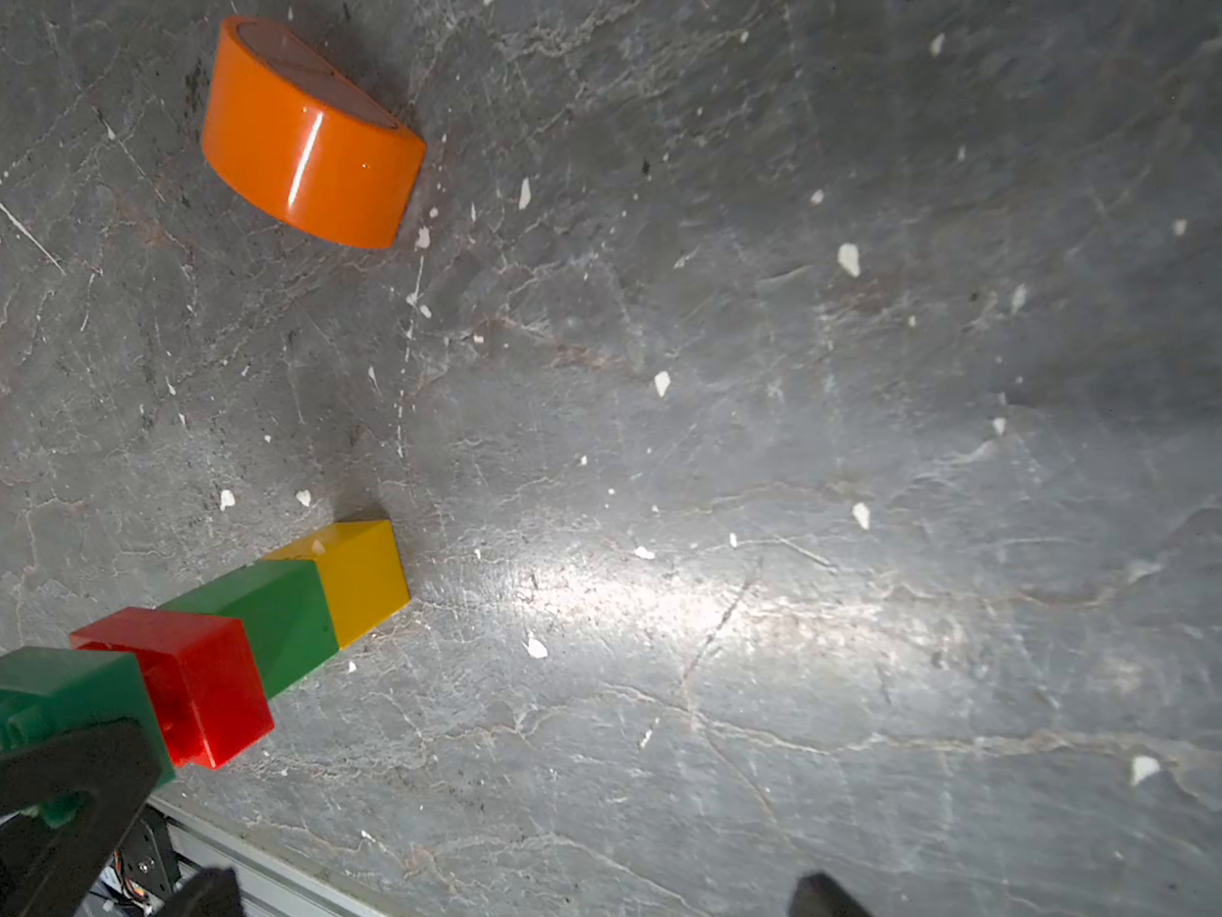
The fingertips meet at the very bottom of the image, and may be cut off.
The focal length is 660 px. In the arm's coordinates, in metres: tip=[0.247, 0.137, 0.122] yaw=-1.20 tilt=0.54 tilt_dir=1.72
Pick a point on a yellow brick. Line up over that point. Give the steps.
Yellow brick: at (350, 552)
Where the gripper would land: (732, 591)
Error right in the picture ≈ -0.125 m
Error up in the picture ≈ -0.008 m, ignoring height (the point only appears above the landing spot because of the viewpoint)
Picture right, in the arm's axes = (cos(yaw), sin(yaw)) = (cos(-1.20), sin(-1.20)) = (0.362, -0.932)
Picture up, in the arm's axes = (-sin(yaw), cos(yaw)) = (0.932, 0.362)
Move = error right * picture right + error up * picture up = -0.125 * (0.362, -0.932) + (-0.008) * (0.932, 0.362) = (-0.053, 0.114) m
New position = tip + move = (0.247, 0.137) + (-0.053, 0.114) = (0.194, 0.251) m
Length of the move = sqrt((-0.053)^2 + 0.114^2) = 0.126 m
Lined up to begin with (within 0.02 m)? 0.126 >= 0.02, so no
